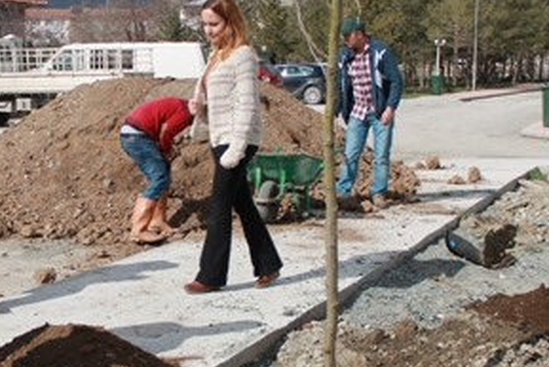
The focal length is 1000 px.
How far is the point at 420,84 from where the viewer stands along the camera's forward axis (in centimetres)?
7289

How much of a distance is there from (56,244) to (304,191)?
2.19 meters

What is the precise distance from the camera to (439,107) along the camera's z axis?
3768 centimetres

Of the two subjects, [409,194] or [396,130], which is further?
[396,130]

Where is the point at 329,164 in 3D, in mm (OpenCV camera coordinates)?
(178, -62, 3316)

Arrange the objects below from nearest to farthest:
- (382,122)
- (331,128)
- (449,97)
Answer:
(331,128) → (382,122) → (449,97)

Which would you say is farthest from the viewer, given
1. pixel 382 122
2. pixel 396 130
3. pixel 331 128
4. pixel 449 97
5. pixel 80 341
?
pixel 449 97

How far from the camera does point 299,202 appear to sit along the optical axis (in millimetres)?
8760

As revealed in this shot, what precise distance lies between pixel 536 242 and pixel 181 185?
324cm

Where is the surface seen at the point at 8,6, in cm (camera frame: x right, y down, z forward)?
(-1159, -774, 4285)

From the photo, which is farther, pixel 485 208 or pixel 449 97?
pixel 449 97

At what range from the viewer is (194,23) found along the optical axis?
61630mm

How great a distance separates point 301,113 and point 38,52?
13.6 metres

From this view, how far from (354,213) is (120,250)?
7.54 feet

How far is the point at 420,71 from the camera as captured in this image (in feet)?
255

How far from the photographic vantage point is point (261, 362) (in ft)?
16.6

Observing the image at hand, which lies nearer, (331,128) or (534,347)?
(331,128)

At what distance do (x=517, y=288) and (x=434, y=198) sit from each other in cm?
347

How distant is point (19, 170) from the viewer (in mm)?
9726

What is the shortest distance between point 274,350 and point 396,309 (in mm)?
1163

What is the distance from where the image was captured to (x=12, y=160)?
9973 millimetres

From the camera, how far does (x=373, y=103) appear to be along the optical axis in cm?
929

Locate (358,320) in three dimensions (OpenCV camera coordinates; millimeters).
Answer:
(477, 788, 5800)
